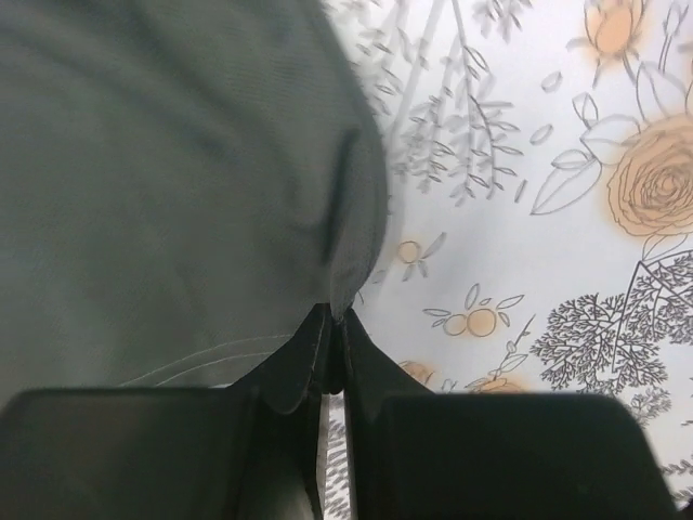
1. The point at (77, 96): more than 10 inches from the lens or not? Write 1 for yes and 0 for no.
0
2. Length of the straight line joining the point at (654, 120) and the point at (476, 34) (inches)?
2.5
3. Is it the case that the point at (476, 34) lies farther from the camera than the point at (582, 221)? Write 1 for yes and 0 for no.
0
4. The point at (379, 125) and the point at (312, 60): distance (inches)?
1.1
5. Give the depth of the point at (133, 88) relative to the camera. (Unit: inches)
5.2
6. How much distance separates the camera from the point at (379, 125) (inches)?
5.3
7. Calculate the distance from the point at (133, 88) to the point at (582, 221). (Unit: inches)
6.1
